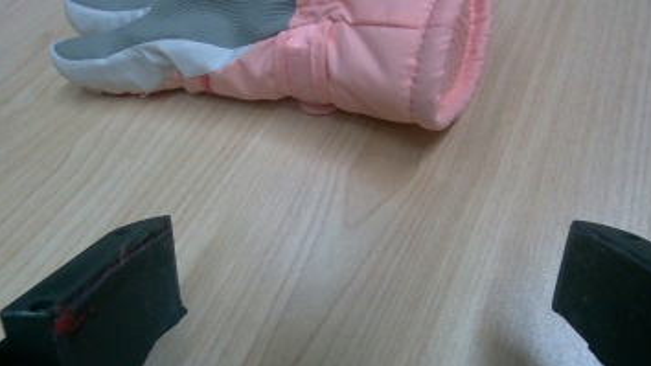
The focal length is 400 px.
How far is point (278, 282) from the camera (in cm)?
12.6
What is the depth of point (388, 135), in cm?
15.5
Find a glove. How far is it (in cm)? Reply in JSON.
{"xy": [376, 59], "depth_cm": 13.1}
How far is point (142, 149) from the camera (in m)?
0.168
